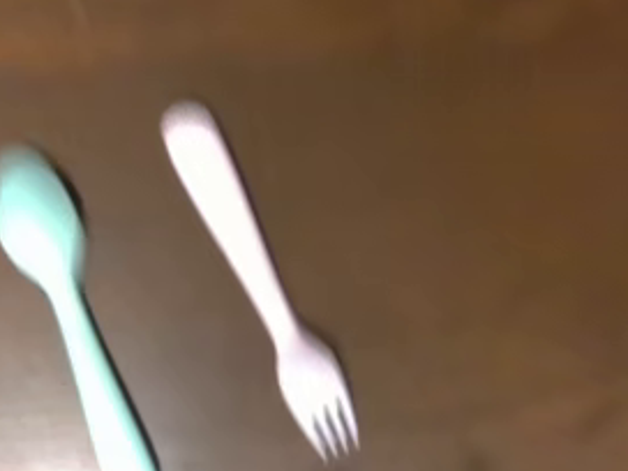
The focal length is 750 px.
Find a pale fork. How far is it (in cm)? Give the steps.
Pixel: (312, 377)
Endpoints: (180, 103), (346, 453)
Apparent size = sqrt((346 - 180)**2 + (453 - 103)**2) = 387 px
Actual size ~ 16.6 cm
Depth = focal length * actual size / apparent size = 750 * 16.6 / 387 = 32.2 cm
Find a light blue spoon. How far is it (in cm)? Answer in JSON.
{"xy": [35, 213], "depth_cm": 29.9}
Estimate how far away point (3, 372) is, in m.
0.319
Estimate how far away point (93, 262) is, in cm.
31.1
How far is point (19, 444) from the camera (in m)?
0.326
